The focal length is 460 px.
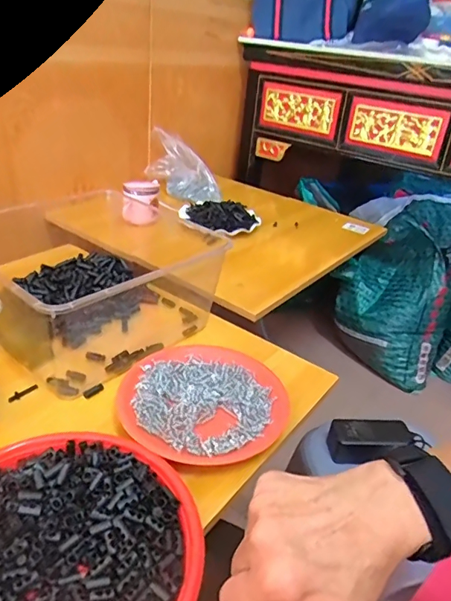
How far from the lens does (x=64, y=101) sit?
995mm

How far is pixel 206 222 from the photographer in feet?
3.324

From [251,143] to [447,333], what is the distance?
0.862 metres

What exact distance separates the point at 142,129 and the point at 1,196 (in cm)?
40.8

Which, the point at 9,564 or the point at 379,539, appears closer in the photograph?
the point at 379,539

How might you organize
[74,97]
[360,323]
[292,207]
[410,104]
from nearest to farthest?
[74,97]
[410,104]
[292,207]
[360,323]

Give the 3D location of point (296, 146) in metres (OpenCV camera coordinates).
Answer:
(0.220, -0.476, 1.411)

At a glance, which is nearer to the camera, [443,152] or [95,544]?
[95,544]

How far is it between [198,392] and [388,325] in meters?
0.987

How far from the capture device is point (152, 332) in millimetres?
683

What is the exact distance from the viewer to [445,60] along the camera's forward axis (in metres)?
1.033

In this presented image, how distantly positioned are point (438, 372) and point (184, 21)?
4.284 feet

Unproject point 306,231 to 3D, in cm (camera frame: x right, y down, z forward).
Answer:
(23.4, -19.9, 131.9)

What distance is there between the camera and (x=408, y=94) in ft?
3.714

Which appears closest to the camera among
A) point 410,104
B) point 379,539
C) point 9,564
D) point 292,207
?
point 379,539

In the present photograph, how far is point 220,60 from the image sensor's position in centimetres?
133.3

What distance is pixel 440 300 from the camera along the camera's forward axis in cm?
136.6

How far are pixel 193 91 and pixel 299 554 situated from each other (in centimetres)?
136.7

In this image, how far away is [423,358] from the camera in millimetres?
1429

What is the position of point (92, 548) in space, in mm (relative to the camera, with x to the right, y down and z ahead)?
(-109, 203, 383)

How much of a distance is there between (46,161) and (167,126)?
510 mm

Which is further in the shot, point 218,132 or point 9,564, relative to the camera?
point 218,132

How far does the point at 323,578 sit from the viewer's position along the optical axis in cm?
25.1
